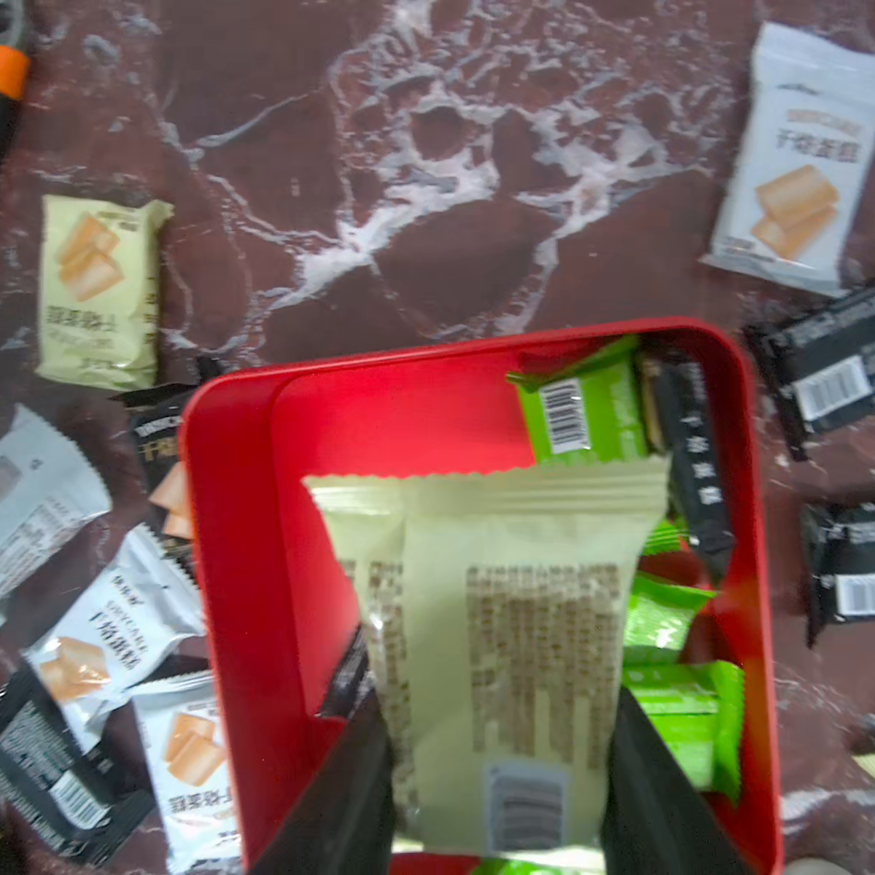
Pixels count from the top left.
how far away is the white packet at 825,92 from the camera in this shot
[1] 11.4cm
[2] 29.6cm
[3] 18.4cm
[3]
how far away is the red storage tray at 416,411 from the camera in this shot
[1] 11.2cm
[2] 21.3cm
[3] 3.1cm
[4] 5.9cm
[2]
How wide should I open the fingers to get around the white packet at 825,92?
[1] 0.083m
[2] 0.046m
[2]
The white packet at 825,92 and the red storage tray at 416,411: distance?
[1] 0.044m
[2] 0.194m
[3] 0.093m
[2]
